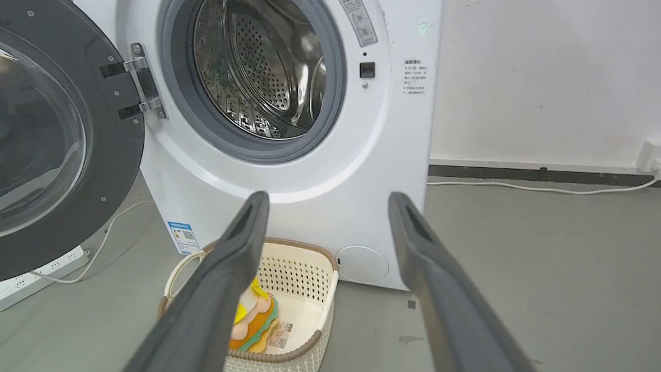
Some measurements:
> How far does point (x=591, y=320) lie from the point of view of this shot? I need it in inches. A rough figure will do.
I'd estimate 23 inches.
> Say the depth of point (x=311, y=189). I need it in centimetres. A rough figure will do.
Roughly 57 centimetres from the viewpoint.
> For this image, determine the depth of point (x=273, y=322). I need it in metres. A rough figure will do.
Point (x=273, y=322) sits about 0.59 metres away.
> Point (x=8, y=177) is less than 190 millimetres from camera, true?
nope
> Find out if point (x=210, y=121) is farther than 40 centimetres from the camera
yep
